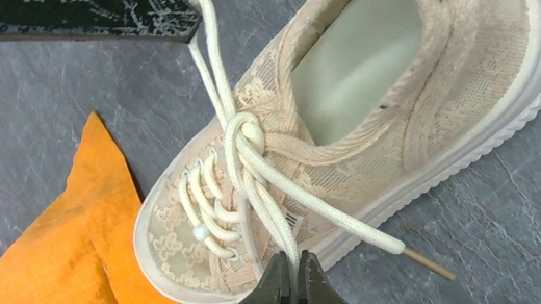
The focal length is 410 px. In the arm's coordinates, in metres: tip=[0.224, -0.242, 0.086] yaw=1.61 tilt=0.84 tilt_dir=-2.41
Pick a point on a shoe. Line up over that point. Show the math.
Shoe: pixel (414, 64)
Where the gripper would land: (341, 238)
Gap right in the picture: about 0.044 m
Gap up in the picture: about 0.066 m
Picture right, in the arm's axes = (cos(yaw), sin(yaw)) = (cos(1.61), sin(1.61)) = (-0.039, 0.999)
Picture up, in the arm's axes = (-sin(yaw), cos(yaw)) = (-0.999, -0.039)
Move = gap right * picture right + gap up * picture up = 0.044 * (-0.039, 0.999) + 0.066 * (-0.999, -0.039) = (-0.068, 0.041) m
Goal = tip + move = (0.224, -0.242) + (-0.068, 0.041) = (0.156, -0.201) m
Length of the move = sqrt((-0.068)^2 + 0.041^2) = 0.079 m
Lined up before the move (within 0.02 m)? 0.079 >= 0.02, so no
